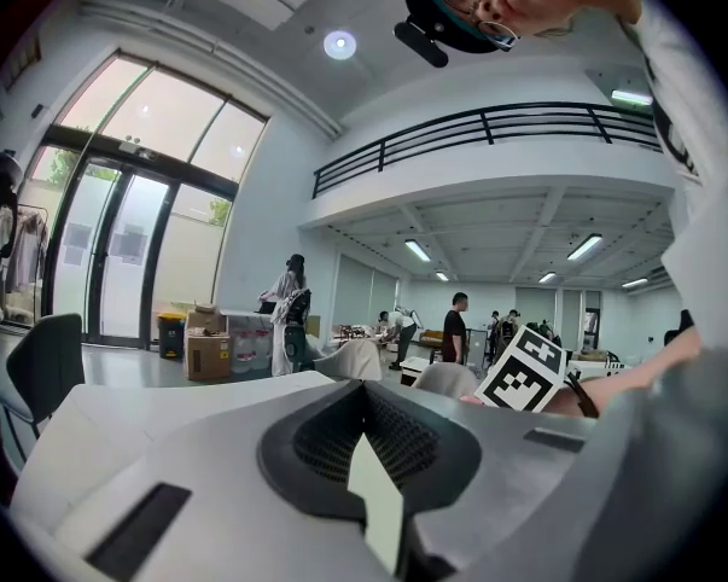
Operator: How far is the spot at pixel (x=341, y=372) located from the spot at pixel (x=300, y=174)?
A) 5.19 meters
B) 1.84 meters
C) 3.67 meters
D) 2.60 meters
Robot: C
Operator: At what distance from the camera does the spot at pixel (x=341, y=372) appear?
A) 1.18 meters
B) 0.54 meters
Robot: A
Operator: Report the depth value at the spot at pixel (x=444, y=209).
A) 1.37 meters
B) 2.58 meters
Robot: B
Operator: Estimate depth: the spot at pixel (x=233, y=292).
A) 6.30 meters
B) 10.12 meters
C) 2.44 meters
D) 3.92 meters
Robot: C
